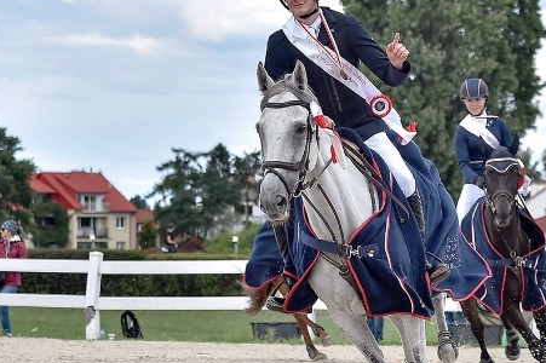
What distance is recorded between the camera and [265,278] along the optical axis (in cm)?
964

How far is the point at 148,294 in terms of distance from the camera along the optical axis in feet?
99.7

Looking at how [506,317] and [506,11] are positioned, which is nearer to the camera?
[506,317]

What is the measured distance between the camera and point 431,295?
883cm

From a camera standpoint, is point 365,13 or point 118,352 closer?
point 118,352

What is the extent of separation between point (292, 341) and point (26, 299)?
13.5 ft

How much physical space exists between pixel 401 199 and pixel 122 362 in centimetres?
823

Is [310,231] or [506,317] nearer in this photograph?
[310,231]

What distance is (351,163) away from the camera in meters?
8.46

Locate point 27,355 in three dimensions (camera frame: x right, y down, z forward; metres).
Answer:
(-3.16, 2.23, 17.02)

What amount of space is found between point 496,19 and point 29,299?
1046 inches

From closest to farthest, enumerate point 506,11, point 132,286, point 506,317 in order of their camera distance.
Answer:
point 506,317
point 132,286
point 506,11

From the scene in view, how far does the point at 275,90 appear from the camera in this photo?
7933 mm

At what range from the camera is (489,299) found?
12.5 meters

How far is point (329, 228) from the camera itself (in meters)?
8.27

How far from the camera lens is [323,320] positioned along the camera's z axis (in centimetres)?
2528

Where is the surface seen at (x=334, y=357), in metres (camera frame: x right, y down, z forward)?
(0.79, 2.26, 17.03)

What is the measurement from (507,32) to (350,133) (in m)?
39.5

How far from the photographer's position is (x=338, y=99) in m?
8.93

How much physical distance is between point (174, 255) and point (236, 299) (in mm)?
15695

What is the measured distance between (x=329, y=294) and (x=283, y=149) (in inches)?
47.9

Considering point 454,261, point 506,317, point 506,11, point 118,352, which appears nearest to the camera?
point 454,261

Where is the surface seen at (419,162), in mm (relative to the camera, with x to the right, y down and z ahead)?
(1034, -132, 9372)
